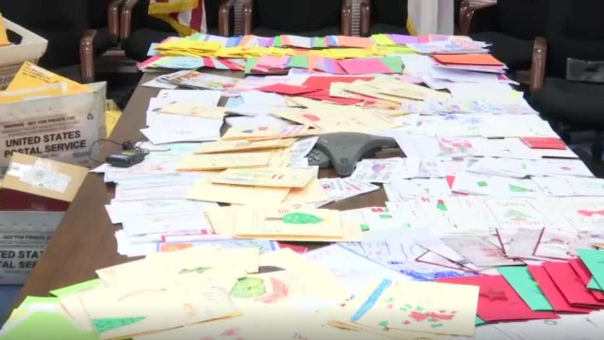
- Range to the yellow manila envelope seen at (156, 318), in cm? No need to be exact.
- 270 centimeters
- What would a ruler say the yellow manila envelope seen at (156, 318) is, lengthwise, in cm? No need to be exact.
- 33 centimeters
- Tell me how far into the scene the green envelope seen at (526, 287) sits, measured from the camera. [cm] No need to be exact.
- 284 centimeters
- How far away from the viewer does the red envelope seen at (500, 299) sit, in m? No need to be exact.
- 2.79 meters
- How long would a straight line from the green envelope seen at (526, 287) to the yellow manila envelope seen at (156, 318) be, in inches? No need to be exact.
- 34 inches
